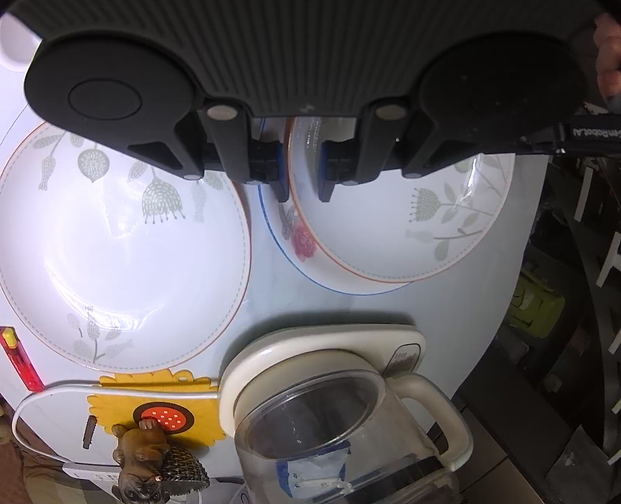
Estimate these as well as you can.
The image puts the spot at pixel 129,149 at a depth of 6.6 centimeters.
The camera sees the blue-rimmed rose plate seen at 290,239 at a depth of 16.5 centimeters.
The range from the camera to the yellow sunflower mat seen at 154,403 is 24.4 centimeters.
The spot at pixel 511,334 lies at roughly 178.5 centimeters from the camera.
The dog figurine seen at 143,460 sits 20.7 centimeters from the camera.
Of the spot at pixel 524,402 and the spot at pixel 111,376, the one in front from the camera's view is the spot at pixel 111,376.
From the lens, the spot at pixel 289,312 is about 24.8 centimeters away.
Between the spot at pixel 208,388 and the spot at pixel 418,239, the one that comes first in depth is the spot at pixel 418,239.
